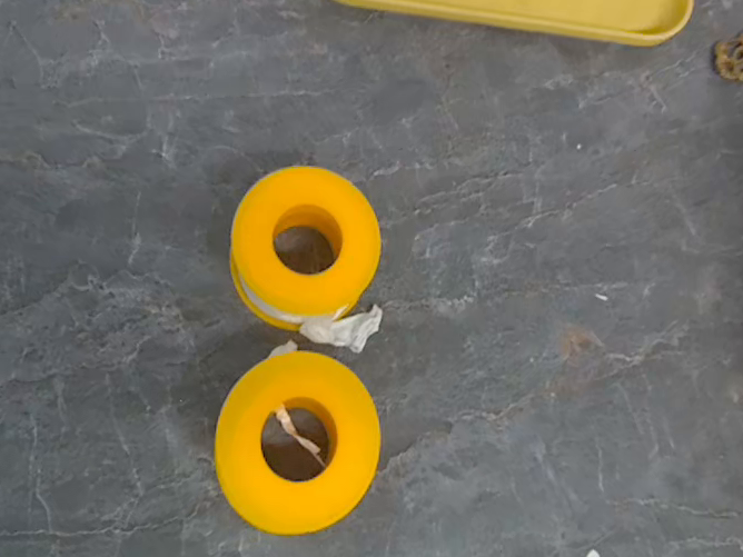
Q1. Let me know the depth of the yellow-flanged spool at x=295, y=380.
[a] 13.4 cm
[b] 6.6 cm
[c] 27.0 cm
[d] 3.3 cm
A1. [c]

Q2. Hey, how wide's the yellow-topped spool at x=303, y=196?
[a] 9.8 cm
[b] 3.4 cm
[c] 5.8 cm
A2. [c]

Q3. What does the yellow-flanged spool at x=295, y=380 measure across?
[a] 5.7 cm
[b] 8.0 cm
A3. [a]

Q4. Which is nearest the camera out of the gold fork at x=740, y=51 and the yellow-topped spool at x=303, y=196?
[a] the gold fork
[b] the yellow-topped spool
A4. [b]

